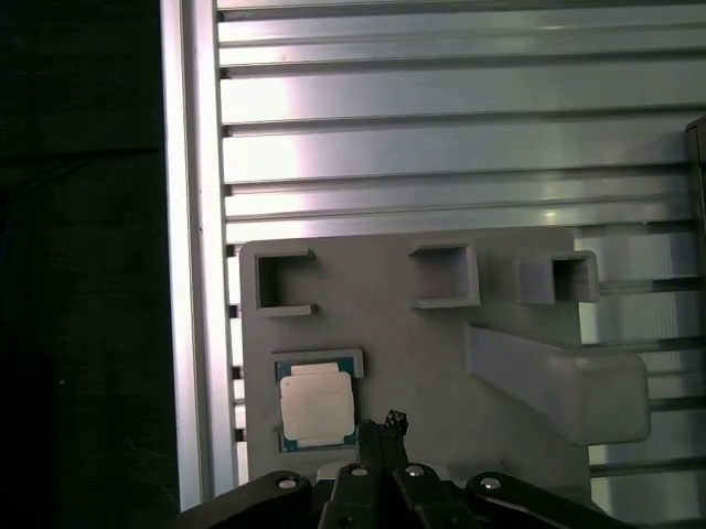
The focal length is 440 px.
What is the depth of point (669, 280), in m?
0.294
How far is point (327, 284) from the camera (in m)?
0.281
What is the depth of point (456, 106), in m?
0.293
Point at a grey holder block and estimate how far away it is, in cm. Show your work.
Position in the image: (547, 278)
Endpoints: (515, 280), (597, 275)
Size in pixels = √((597 − 515)² + (280 − 275)²) = 82 px
True size ≈ 4.9 cm
Depth = focal length × true size ÷ size in pixels = 440 × 4.9 ÷ 82 = 26.3 cm
